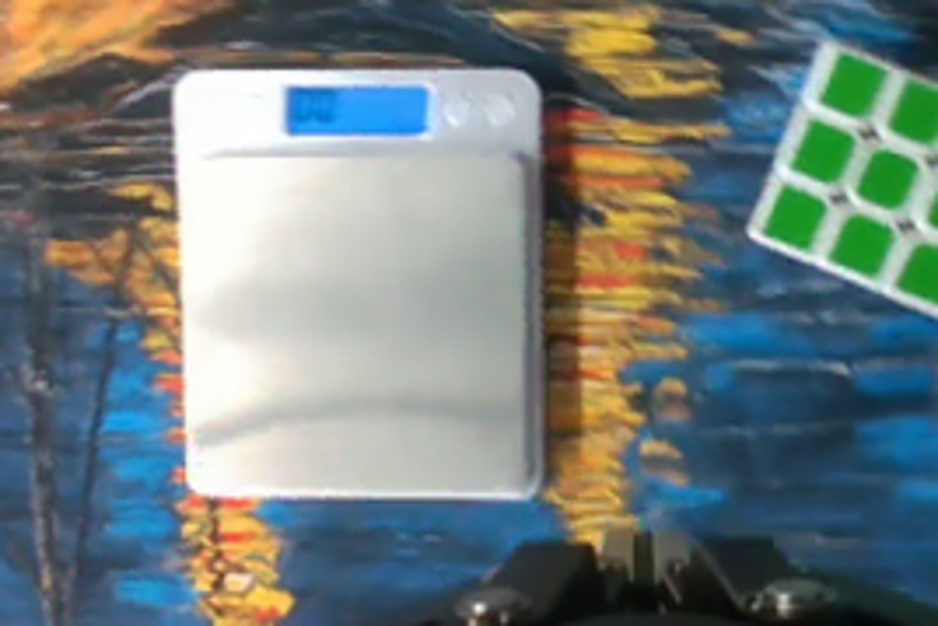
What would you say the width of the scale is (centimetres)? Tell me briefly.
Around 10.3 cm across.
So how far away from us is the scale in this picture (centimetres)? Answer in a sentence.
The scale sits about 44.7 cm away.
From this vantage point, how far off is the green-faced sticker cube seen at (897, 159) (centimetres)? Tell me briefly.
Approximately 39.9 cm.
